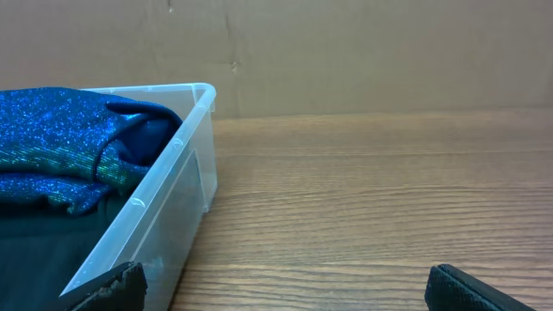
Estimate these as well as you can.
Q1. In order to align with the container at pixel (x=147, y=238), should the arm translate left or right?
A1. Left.

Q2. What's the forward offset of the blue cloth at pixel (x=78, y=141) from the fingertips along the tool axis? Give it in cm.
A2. 14.8 centimeters.

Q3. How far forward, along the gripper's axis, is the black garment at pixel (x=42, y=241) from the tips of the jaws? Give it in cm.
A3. 7.0 centimeters.

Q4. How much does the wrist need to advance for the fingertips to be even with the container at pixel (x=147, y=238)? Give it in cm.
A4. 9.7 centimeters.

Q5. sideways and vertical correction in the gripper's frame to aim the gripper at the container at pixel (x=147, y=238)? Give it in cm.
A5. Left: 9.5 centimeters; down: 5.9 centimeters.

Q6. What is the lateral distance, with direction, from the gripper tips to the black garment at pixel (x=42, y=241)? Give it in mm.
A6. Left: 142 millimeters.

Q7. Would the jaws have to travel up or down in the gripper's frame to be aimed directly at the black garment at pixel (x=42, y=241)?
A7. Down.

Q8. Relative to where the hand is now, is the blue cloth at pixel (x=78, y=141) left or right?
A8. Left.

